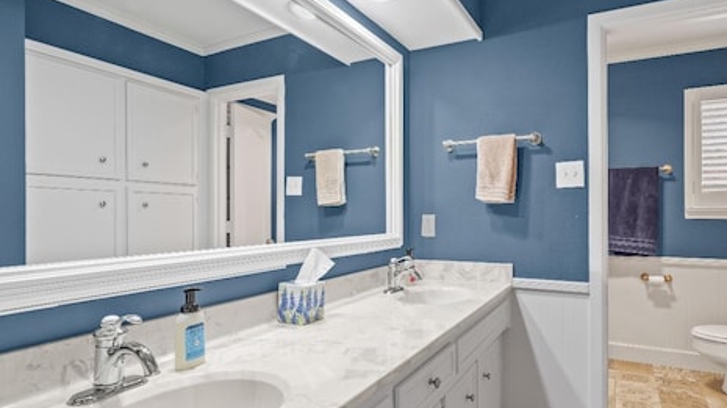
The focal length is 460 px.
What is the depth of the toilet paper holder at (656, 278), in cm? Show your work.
Edges: (639, 277), (672, 279)
True size ≈ 24.3 cm
Apparent size = √((672 − 639)² + (279 − 277)²) = 33 px
Distance from the camera = focal length × true size ÷ apparent size = 460 × 24.3 ÷ 33 = 338.7 cm
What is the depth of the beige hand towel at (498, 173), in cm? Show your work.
Edges: (497, 134), (496, 204)
True size ≈ 34.1 cm
Apparent size = √((497 − 496)² + (204 − 134)²) = 70 px
Distance from the camera = focal length × true size ÷ apparent size = 460 × 34.1 ÷ 70 = 224.1 cm
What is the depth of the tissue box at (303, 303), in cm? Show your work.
Edges: (277, 303), (325, 303)
True size ≈ 15.8 cm
Apparent size = 325 − 277 = 48 px
Distance from the camera = focal length × true size ÷ apparent size = 460 × 15.8 ÷ 48 = 151.4 cm
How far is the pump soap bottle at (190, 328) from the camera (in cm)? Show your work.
Edges: (190, 287), (190, 369)
True size ≈ 20.1 cm
Apparent size = 369 − 287 = 82 px
Distance from the camera = focal length × true size ÷ apparent size = 460 × 20.1 ÷ 82 = 112.8 cm
